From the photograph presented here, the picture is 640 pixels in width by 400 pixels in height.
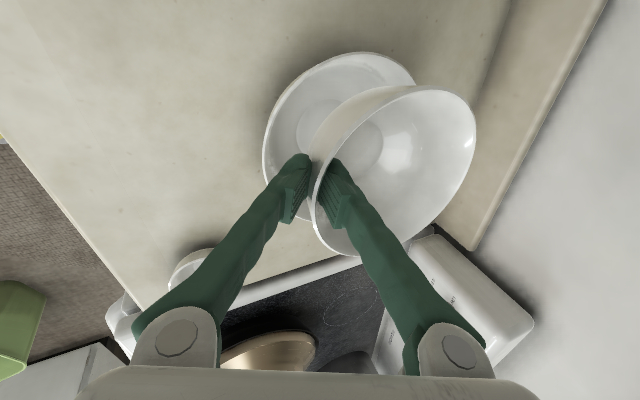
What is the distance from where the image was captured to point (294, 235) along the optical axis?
433 millimetres

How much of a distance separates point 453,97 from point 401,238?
4.89 inches

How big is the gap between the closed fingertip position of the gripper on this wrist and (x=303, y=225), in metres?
0.260

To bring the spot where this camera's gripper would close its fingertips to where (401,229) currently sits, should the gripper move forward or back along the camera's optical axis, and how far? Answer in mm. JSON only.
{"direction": "forward", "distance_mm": 60}

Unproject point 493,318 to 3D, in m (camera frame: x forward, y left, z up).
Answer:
(0.418, -0.287, -0.196)

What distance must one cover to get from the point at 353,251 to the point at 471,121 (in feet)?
0.426

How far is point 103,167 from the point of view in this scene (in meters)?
0.267

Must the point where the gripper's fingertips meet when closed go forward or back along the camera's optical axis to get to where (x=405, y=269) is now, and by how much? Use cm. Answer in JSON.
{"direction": "back", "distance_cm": 7.7}

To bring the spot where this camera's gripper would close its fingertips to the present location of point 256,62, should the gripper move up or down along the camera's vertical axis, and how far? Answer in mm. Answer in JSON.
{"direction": "up", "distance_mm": 129}

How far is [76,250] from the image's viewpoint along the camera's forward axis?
4.014 ft

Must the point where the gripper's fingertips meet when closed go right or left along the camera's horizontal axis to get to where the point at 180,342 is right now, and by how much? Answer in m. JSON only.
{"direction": "left", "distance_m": 0.030}

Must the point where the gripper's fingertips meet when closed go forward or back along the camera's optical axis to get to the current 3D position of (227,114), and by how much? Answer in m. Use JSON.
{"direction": "forward", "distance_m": 0.109}

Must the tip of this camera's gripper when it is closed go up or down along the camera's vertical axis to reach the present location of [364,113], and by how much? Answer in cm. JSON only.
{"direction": "up", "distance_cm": 3.1}

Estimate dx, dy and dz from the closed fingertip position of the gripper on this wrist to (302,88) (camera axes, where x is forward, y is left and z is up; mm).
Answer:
(103, 15, 107)

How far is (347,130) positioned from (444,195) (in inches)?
5.21

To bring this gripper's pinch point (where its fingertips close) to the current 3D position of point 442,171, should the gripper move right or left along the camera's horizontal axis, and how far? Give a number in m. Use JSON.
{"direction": "right", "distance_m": 0.113}

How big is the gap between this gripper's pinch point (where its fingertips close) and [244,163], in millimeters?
178

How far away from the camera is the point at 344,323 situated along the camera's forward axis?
674 mm

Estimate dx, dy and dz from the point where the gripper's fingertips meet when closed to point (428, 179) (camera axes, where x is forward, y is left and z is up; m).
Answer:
(0.059, -0.105, 0.003)

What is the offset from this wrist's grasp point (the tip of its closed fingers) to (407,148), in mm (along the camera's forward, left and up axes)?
(62, -87, 32)
